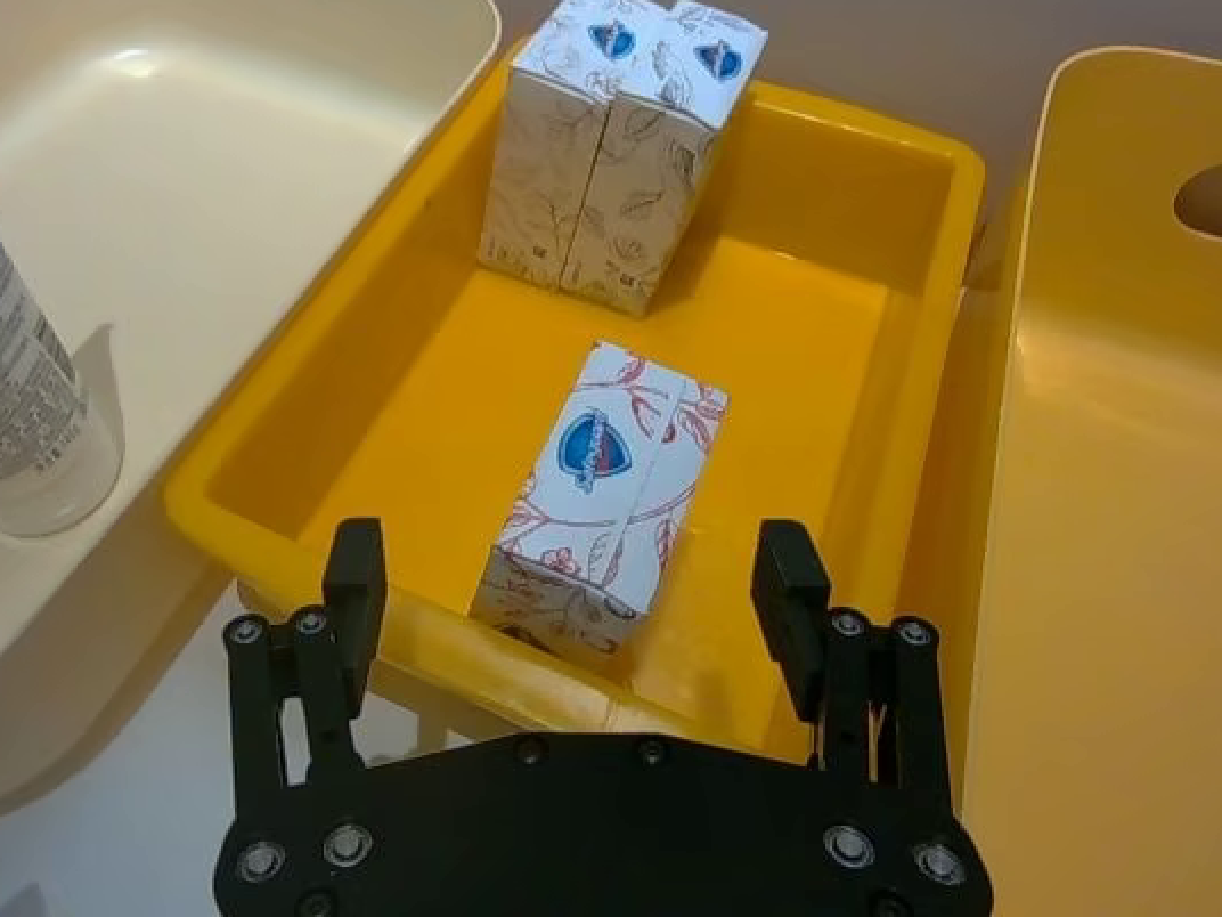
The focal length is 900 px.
### The red-patterned carton at (582, 550) vs the small bin at (404, 398), which is nearer the lens?
red-patterned carton

### Grasp planning: width of the red-patterned carton at (582, 550)? Answer in centimeters. No need to be exact. Digits only.
3

### Give me the longest visible dimension of the red-patterned carton at (582, 550). Answer in centimeters. No need to be exact. Digits only.
7

